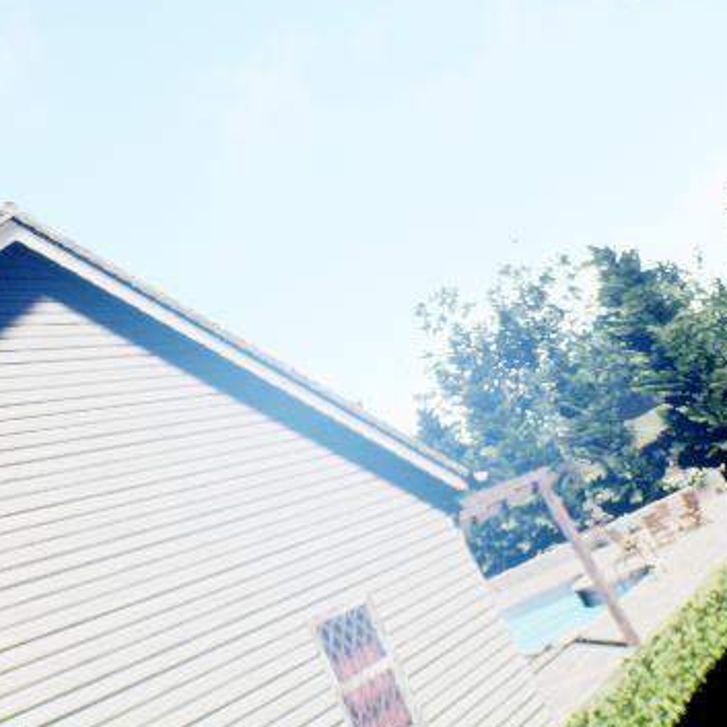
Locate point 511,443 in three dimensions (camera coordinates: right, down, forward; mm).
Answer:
(8509, 4590, 38656)

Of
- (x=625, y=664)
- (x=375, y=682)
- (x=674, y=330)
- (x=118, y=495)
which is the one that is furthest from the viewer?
(x=674, y=330)

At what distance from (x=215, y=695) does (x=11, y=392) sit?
358 cm

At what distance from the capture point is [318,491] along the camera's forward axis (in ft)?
27.7

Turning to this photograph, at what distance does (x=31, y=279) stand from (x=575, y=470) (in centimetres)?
6642

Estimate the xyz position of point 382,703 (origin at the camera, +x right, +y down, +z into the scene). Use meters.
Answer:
(0.20, 3.91, 7.76)

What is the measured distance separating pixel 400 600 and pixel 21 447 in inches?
188

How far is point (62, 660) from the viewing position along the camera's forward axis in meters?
5.64

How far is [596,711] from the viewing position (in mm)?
8652

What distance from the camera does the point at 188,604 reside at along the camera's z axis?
6.59 meters

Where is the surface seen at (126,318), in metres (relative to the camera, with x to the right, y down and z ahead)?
(-2.93, -0.57, 8.01)

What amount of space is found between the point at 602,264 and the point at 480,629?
30.6 metres

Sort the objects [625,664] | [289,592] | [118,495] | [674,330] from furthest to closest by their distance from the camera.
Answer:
[674,330] → [625,664] → [289,592] → [118,495]

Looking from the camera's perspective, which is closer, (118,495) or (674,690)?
(118,495)

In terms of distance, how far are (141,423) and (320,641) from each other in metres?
3.11

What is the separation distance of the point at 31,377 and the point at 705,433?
3409cm

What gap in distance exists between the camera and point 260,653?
679cm

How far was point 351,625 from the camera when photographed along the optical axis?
8136mm

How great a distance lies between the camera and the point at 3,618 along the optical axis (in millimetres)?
5514

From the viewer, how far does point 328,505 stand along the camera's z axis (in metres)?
8.42

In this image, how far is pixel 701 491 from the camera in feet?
101

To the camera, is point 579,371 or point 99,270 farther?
point 579,371
